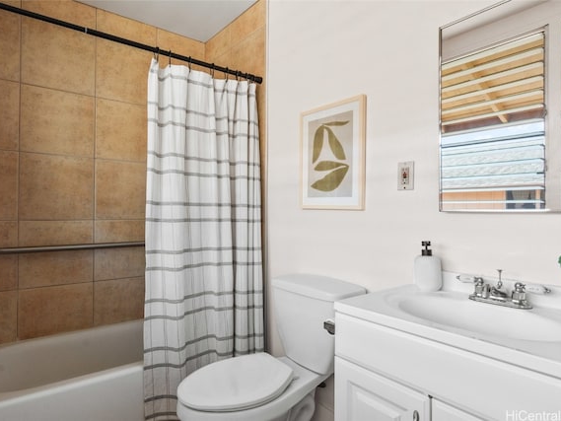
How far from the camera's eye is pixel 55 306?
2.05m

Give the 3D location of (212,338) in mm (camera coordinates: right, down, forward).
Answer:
(-377, 708, 1914)

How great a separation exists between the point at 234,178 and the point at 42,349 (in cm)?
143

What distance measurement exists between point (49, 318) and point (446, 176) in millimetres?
2245

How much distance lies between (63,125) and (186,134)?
86 cm

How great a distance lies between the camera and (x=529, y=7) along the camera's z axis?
1.12 m

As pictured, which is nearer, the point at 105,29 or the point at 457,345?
the point at 457,345

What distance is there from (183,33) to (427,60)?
190 centimetres

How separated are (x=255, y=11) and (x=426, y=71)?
1336 millimetres

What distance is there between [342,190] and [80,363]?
1.81 metres

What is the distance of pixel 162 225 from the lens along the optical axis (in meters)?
1.72

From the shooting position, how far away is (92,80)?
2.17m

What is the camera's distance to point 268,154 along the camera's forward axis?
82.5 inches

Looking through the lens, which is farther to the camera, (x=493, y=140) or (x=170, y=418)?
(x=170, y=418)

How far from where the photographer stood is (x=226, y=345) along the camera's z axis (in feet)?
6.33

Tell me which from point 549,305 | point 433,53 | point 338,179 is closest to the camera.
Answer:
point 549,305

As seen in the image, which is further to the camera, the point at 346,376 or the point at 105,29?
the point at 105,29

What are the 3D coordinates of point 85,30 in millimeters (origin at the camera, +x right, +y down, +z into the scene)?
(-911, -841, 1601)

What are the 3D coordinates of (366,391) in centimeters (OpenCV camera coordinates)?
(24, 52, 100)

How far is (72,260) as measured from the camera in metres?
2.11

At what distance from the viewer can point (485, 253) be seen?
1.18 m

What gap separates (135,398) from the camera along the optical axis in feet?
5.40

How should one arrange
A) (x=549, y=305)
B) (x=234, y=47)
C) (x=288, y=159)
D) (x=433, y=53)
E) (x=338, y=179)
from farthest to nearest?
(x=234, y=47), (x=288, y=159), (x=338, y=179), (x=433, y=53), (x=549, y=305)
